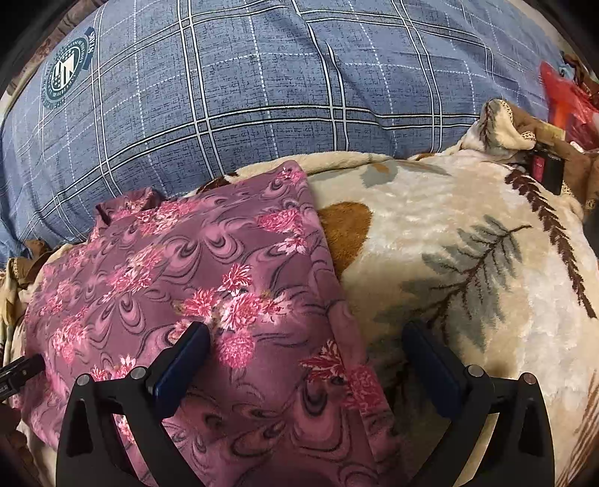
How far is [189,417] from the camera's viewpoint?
8.2 centimetres

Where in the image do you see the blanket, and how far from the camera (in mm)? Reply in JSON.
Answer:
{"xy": [468, 240], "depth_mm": 135}

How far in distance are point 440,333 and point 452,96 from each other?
1.056ft

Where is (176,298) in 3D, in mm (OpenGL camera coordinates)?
(-82, -30, -132)

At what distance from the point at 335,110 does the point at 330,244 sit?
177 millimetres

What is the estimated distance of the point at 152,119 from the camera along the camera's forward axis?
205 millimetres

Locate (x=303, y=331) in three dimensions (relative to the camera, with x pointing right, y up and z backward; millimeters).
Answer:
(0, -38, -107)

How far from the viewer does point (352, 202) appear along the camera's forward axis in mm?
193

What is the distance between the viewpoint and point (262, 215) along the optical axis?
0.584 feet

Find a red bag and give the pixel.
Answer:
(569, 101)

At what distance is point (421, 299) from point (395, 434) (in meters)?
0.074

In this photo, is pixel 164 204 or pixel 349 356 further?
pixel 164 204

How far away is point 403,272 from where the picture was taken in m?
0.130

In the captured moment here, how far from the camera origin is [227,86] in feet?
0.665

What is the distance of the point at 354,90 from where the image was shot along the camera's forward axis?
0.217 metres

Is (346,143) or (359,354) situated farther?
(346,143)

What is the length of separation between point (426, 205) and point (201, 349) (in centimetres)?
19.3

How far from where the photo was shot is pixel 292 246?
147 mm

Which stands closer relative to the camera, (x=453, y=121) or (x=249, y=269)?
(x=249, y=269)
